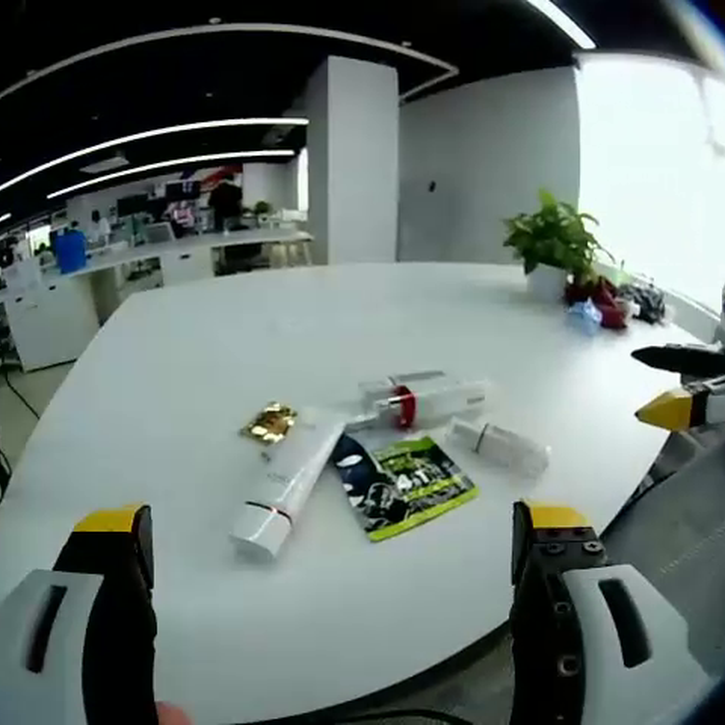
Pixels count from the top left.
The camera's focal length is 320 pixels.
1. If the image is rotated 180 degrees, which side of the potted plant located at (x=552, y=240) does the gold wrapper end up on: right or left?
Right
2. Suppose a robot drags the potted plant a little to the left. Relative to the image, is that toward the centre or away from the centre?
Toward the centre
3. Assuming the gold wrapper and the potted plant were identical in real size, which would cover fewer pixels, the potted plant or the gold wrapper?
The potted plant
